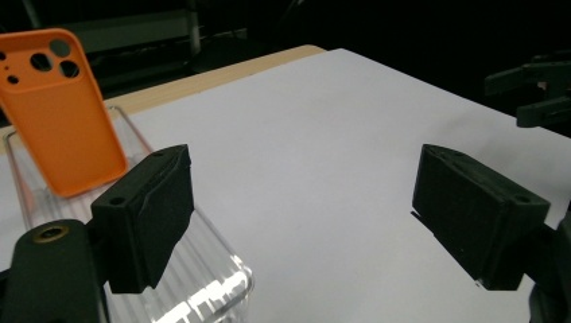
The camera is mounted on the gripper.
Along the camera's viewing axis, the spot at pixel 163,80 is 179.2 centimeters out.
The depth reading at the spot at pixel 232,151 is 38.5 centimeters.
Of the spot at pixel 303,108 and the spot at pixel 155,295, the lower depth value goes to the spot at pixel 155,295.
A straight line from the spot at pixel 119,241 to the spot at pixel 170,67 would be 209.1 centimeters long.
